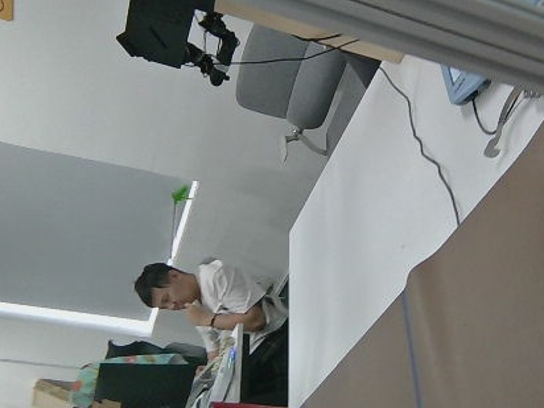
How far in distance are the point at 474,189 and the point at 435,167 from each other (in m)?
0.15

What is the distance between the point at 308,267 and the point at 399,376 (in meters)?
0.83

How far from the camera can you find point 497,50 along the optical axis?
19.16 inches

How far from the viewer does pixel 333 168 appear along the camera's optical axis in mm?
1571

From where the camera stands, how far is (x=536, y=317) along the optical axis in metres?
0.54

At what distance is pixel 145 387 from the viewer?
2.16m

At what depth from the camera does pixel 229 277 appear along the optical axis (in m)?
2.68

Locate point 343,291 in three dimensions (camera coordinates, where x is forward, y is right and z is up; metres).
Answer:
(1.326, 0.158, -0.191)

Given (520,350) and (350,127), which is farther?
(350,127)

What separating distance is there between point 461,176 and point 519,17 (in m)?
0.49

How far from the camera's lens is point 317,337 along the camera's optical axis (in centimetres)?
142.9

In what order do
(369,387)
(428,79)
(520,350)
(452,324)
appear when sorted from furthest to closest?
(428,79) → (369,387) → (452,324) → (520,350)

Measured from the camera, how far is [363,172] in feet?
4.44

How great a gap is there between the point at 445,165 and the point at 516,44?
1.707 feet

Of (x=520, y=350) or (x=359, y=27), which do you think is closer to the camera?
(x=359, y=27)

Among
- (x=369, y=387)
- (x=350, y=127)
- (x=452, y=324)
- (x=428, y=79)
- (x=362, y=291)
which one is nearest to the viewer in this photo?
(x=452, y=324)

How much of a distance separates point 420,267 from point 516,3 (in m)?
0.39

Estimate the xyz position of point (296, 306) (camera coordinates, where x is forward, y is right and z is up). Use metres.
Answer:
(1.644, 0.067, -0.278)

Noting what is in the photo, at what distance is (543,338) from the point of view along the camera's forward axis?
52.9 cm

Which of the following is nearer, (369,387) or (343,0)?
(343,0)

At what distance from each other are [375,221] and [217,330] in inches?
66.44

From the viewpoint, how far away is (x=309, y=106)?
2.72 m

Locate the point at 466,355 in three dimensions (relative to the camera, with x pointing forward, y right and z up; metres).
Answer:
(0.641, 0.210, -0.164)
